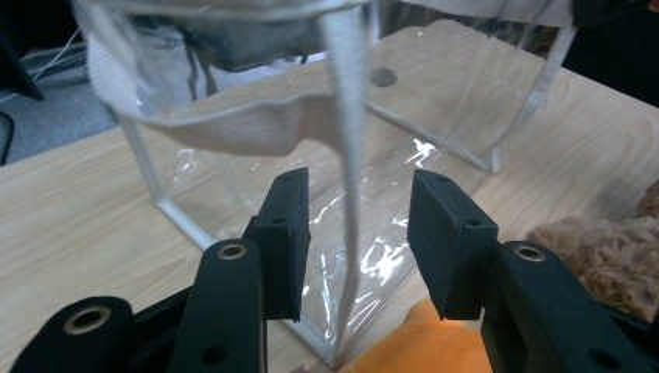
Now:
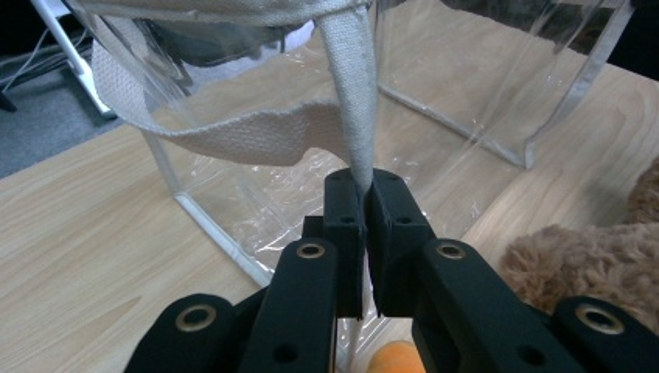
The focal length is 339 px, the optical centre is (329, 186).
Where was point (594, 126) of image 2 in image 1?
[605, 144]
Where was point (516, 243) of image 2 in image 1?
[536, 228]
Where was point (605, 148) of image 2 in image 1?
[615, 163]
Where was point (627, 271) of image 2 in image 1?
[638, 249]
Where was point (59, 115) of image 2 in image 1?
[82, 108]
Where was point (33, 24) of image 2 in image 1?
[67, 21]
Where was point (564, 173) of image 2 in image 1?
[577, 182]
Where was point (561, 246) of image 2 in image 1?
[579, 232]
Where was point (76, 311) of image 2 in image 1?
[129, 265]
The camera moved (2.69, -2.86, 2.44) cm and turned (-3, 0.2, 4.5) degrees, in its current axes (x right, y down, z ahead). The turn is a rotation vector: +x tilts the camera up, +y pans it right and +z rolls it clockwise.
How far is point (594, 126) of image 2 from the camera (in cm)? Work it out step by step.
In image 1: (605, 144)
Lens distortion: small
Without the rotation = (605, 144) rotated by (3, -0.2, -4.5) degrees = (601, 104)
Parallax in y = 104 − 126 = -22 px
Pixels from centre = 104 − 186 = -82 px
Depth = (focal length × move down − pixels from centre × move ahead) / parallax = (339 × (-2.86) − (-82) × 2.44) / (-22) = (-969.54 − (-200.08)) / (-22) = -769.46 / (-22) = 35.0 cm
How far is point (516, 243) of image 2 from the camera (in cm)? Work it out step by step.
In image 1: (536, 228)
Lens distortion: small
Without the rotation = (536, 228) rotated by (3, -0.2, -4.5) degrees = (536, 194)
Parallax in y = 194 − 243 = -49 px
Pixels from centre = 194 − 186 = 8 px
Depth = (focal length × move down − pixels from centre × move ahead) / parallax = (339 × (-2.86) − 8 × 2.44) / (-49) = (-969.54 − 19.52) / (-49) = -989.06 / (-49) = 20.2 cm
